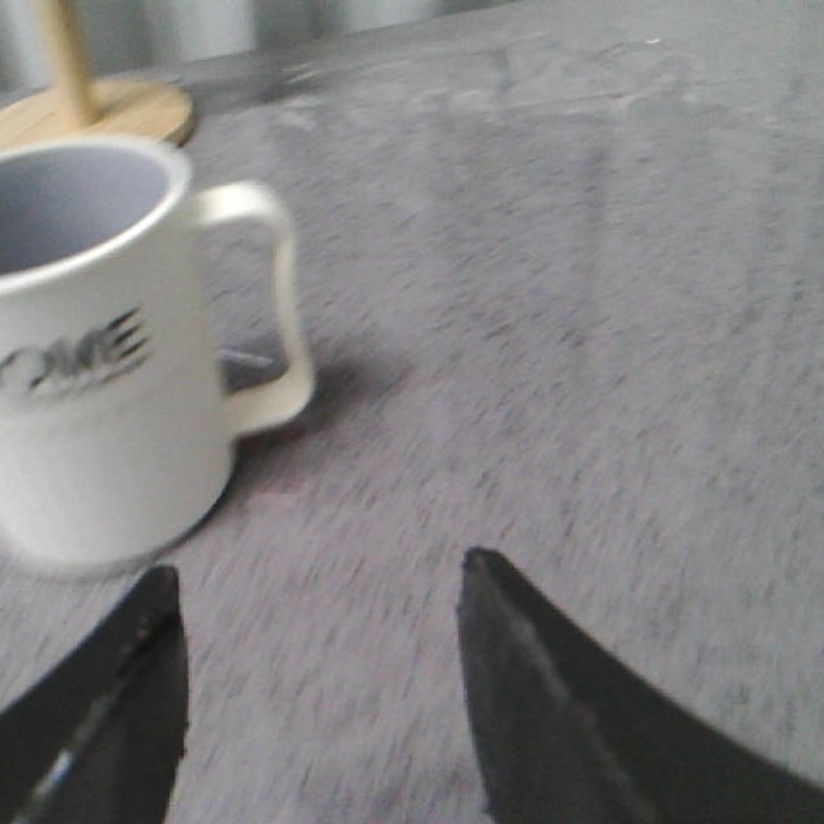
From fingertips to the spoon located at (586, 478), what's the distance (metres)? I can't answer that: there isn't a spoon in the photo.
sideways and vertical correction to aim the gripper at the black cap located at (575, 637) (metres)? I don't see any black cap in this image.
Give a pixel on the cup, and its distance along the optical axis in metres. (64, 361), 0.19 m
